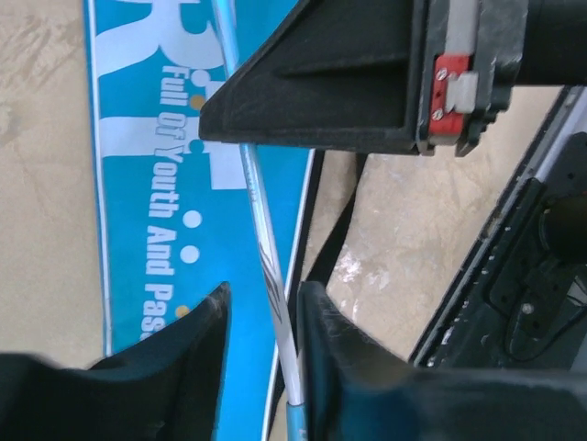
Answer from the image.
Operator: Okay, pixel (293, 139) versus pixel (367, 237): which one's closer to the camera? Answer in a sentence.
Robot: The nearer to the camera, of pixel (293, 139) and pixel (367, 237), is pixel (293, 139).
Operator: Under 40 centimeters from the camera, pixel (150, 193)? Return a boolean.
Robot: True
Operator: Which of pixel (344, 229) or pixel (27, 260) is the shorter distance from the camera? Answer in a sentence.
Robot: In this photo, of pixel (344, 229) and pixel (27, 260), the one closer to the camera is pixel (27, 260).
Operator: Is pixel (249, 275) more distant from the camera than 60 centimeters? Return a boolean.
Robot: False
